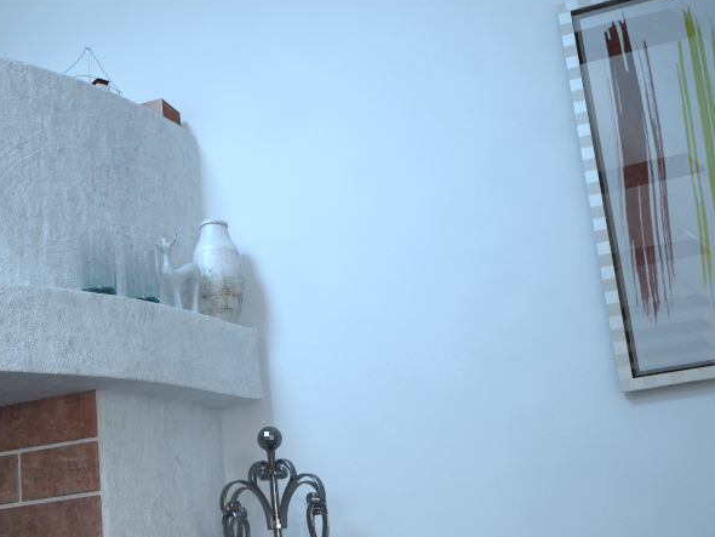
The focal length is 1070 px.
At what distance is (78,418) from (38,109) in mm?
878

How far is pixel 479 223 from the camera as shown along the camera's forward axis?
3.23 metres

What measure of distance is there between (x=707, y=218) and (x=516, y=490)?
91cm

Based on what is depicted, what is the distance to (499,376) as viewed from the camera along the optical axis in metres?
3.09

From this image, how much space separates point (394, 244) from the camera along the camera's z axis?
330 cm

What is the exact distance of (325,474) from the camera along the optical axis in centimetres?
319

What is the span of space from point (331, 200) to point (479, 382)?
0.76 metres

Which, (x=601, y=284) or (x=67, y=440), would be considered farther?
(x=601, y=284)

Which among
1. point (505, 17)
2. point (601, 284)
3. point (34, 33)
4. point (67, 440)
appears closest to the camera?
point (67, 440)

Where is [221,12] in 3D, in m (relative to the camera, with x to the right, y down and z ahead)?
(-0.47, -0.87, 3.72)

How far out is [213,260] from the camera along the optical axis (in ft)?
10.7

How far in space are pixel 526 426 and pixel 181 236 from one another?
48.3 inches

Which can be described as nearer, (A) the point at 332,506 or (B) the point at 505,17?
(A) the point at 332,506

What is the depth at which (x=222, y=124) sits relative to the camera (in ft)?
11.8

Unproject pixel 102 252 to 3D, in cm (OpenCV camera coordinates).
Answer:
(-68, -4, 287)

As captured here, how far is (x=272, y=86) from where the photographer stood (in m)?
3.58

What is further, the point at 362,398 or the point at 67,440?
the point at 362,398

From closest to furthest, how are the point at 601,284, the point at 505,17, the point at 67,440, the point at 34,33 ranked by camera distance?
the point at 67,440, the point at 601,284, the point at 505,17, the point at 34,33

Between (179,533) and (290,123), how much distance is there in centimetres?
136

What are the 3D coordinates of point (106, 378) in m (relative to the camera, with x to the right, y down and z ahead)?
(-0.65, 0.29, 2.77)

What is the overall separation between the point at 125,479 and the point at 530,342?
1.20 meters

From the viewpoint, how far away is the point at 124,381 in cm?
281

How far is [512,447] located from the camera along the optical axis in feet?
9.94
